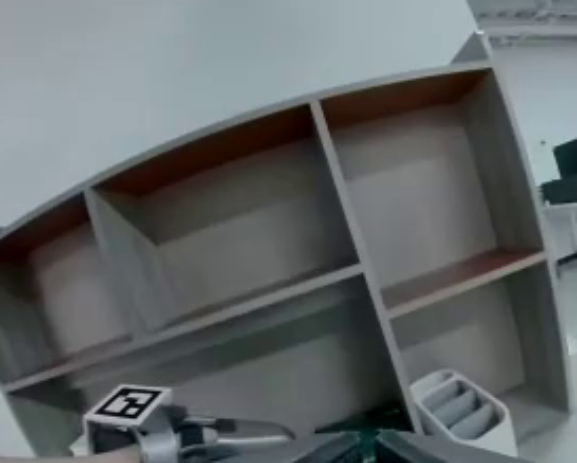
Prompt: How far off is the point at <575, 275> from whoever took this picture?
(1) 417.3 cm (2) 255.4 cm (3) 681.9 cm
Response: (2) 255.4 cm

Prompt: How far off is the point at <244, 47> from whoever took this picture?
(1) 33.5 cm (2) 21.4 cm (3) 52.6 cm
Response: (3) 52.6 cm

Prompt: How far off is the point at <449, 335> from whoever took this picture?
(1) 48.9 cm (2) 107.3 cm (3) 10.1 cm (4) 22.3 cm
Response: (1) 48.9 cm

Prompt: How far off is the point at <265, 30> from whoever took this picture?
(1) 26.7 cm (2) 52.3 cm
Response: (2) 52.3 cm

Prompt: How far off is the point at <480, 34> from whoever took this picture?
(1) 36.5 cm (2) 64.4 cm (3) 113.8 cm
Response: (1) 36.5 cm

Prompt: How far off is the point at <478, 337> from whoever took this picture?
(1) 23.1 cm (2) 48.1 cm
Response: (2) 48.1 cm

